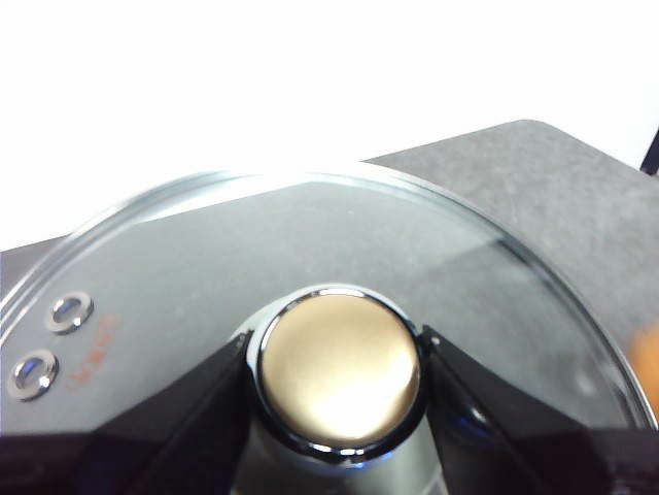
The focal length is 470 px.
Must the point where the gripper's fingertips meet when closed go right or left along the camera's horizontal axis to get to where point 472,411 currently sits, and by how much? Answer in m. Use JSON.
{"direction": "right", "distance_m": 0.026}

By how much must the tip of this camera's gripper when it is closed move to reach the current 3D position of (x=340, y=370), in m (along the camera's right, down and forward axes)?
(0.001, -0.002, -0.037)

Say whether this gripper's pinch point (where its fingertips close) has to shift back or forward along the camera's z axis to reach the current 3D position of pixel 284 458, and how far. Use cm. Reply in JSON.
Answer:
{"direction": "back", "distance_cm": 3.5}

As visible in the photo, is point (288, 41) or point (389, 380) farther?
point (288, 41)

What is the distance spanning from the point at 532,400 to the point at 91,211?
0.729 m

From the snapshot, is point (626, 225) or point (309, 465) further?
point (626, 225)

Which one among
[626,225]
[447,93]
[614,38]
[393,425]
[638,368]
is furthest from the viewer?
[614,38]

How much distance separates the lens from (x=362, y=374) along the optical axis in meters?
0.095

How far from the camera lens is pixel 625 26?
1046 millimetres

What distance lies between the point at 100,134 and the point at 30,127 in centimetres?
8.0

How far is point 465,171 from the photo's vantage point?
0.901 meters

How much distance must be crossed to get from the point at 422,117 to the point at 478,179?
168 millimetres

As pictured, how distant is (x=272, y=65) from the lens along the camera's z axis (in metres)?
0.700

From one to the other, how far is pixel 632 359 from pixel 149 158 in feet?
2.293

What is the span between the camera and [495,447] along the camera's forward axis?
0.081 m

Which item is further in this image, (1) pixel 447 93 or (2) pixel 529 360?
(1) pixel 447 93

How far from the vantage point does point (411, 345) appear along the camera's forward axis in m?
0.101

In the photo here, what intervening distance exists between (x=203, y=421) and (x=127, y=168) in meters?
0.672

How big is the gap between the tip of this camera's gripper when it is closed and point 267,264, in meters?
0.553

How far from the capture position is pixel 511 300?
63.7 cm

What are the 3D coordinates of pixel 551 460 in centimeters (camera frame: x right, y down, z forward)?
(2.9, 2.9, 6.5)

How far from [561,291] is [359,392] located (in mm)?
215

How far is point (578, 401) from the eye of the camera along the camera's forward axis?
0.523 m

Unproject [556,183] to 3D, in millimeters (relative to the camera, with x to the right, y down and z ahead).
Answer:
(411, -122, 880)

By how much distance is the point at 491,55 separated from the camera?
90.7 centimetres

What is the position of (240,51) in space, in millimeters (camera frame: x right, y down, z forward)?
(-137, -279, 663)

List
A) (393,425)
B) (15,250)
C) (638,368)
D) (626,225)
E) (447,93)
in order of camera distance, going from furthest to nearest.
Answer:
(447,93), (626,225), (15,250), (638,368), (393,425)
